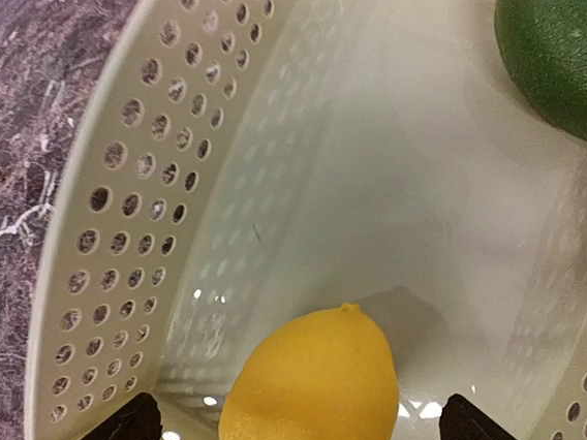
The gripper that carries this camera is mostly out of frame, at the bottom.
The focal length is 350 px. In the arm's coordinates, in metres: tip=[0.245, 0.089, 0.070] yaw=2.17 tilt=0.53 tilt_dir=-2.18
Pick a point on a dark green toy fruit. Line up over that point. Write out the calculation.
Dark green toy fruit: at (573, 63)
Where the gripper would land: (304, 411)
Offset right in the picture ≈ 0.097 m
Offset up in the picture ≈ 0.114 m
Picture right, in the arm's axes = (cos(yaw), sin(yaw)) = (cos(2.17), sin(2.17)) = (-0.564, 0.826)
Picture up, in the arm's axes = (-sin(yaw), cos(yaw)) = (-0.826, -0.564)
Move = offset right · picture right + offset up · picture up = 0.097 · (-0.564, 0.826) + 0.114 · (-0.826, -0.564) = (-0.149, 0.016) m
New position = tip + move = (0.245, 0.089) + (-0.149, 0.016) = (0.096, 0.105) m
Length of the move = √((-0.149)² + 0.016²) = 0.150 m
Lined up before moving (within 0.02 m)? 0.150 ≥ 0.02, so no
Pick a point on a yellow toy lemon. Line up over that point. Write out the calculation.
Yellow toy lemon: at (309, 394)
Where the gripper would land: (304, 411)
Offset right in the picture ≈ 0.001 m
Offset up in the picture ≈ 0.005 m
Picture right, in the arm's axes = (cos(yaw), sin(yaw)) = (cos(2.17), sin(2.17)) = (-0.564, 0.826)
Picture up, in the arm's axes = (-sin(yaw), cos(yaw)) = (-0.826, -0.564)
Move = offset right · picture right + offset up · picture up = 0.001 · (-0.564, 0.826) + 0.005 · (-0.826, -0.564) = (-0.005, -0.002) m
New position = tip + move = (0.245, 0.089) + (-0.005, -0.002) = (0.240, 0.087) m
Length of the move = √((-0.005)² + (-0.002)²) = 0.005 m
Lined up before moving (within 0.02 m)? 0.005 < 0.02, so yes
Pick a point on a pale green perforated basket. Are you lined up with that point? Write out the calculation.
Pale green perforated basket: at (133, 197)
Where the gripper would land: (304, 411)
Offset right in the picture ≈ -0.062 m
Offset up in the picture ≈ 0.068 m
Picture right, in the arm's axes = (cos(yaw), sin(yaw)) = (cos(2.17), sin(2.17)) = (-0.564, 0.826)
Picture up, in the arm's axes = (-sin(yaw), cos(yaw)) = (-0.826, -0.564)
Move = offset right · picture right + offset up · picture up = -0.062 · (-0.564, 0.826) + 0.068 · (-0.826, -0.564) = (-0.021, -0.090) m
New position = tip + move = (0.245, 0.089) + (-0.021, -0.090) = (0.224, -0.001) m
Length of the move = √((-0.021)² + (-0.090)²) = 0.092 m
Lined up (within 0.02 m)? 0.092 ≥ 0.02, so no
